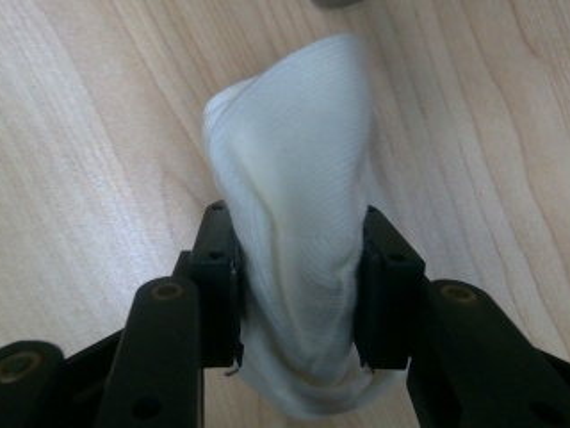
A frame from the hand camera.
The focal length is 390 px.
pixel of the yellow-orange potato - Not in view.
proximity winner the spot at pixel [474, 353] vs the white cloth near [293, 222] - The spot at pixel [474, 353].
